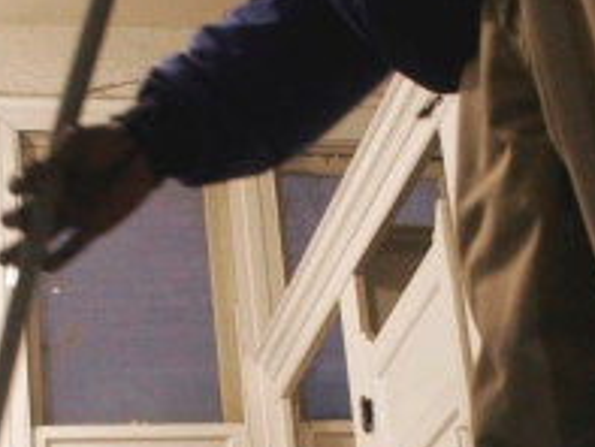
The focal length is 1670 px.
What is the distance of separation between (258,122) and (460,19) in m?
0.23

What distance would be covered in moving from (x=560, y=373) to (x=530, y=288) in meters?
0.06

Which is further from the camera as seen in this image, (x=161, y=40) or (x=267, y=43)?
(x=161, y=40)

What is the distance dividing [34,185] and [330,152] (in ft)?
15.8

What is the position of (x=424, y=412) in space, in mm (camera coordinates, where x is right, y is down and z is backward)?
(279, 415, -3669)

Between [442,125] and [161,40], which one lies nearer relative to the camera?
[442,125]

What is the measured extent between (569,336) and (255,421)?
4.38 metres

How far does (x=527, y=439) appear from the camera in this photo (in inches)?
41.1

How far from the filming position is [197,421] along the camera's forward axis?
5.41 m

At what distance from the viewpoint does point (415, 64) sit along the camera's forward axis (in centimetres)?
117

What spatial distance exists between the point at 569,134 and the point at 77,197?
396mm

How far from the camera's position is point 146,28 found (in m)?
5.98

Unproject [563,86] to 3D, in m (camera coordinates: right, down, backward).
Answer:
(0.15, -0.08, -0.97)

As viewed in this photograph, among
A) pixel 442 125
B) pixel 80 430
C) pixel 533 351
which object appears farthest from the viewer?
pixel 80 430

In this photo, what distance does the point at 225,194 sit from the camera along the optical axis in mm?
5702

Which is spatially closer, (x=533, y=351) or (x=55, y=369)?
(x=533, y=351)

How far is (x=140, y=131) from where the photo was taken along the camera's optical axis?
1.26 m

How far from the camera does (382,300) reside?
16.0 feet

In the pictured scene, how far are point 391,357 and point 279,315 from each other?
1.21 meters

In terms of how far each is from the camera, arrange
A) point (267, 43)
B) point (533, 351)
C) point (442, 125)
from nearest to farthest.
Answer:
point (533, 351)
point (267, 43)
point (442, 125)

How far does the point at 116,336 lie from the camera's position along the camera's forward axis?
5.45 meters

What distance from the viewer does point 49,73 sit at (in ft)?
18.9

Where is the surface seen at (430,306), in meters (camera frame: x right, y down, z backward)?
(0.29, 0.18, -3.60)
